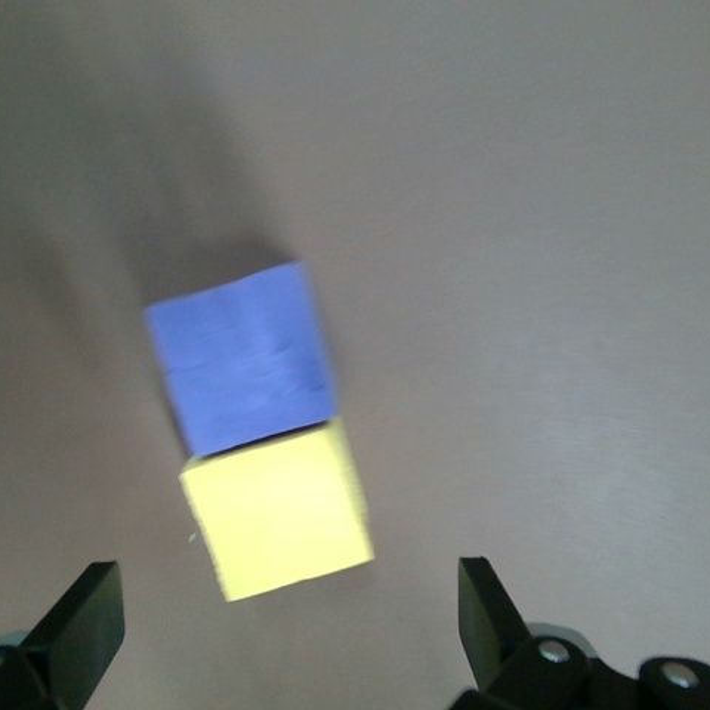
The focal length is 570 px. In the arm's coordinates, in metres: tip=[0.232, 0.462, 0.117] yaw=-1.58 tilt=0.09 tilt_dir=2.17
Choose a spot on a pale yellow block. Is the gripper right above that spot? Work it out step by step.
Pale yellow block: pixel (277, 503)
Going straight down, the gripper lands at: (312, 481)
Error right in the image ≈ -0.014 m
Error up in the image ≈ -0.009 m
Image right, in the arm's axes = (cos(yaw), sin(yaw)) = (cos(-1.58), sin(-1.58)) = (-0.009, -1.000)
Image up, in the arm's axes = (-sin(yaw), cos(yaw)) = (1.000, -0.009)
Move = error right · image right + error up · image up = -0.014 · (-0.009, -1.000) + (-0.009) · (1.000, -0.009) = (-0.009, 0.014) m
New position = tip + move = (0.232, 0.462) + (-0.009, 0.014) = (0.223, 0.476) m
Distance to move = √((-0.009)² + 0.014²) = 0.017 m
Lined up (within 0.02 m)? 0.017 < 0.02, so yes
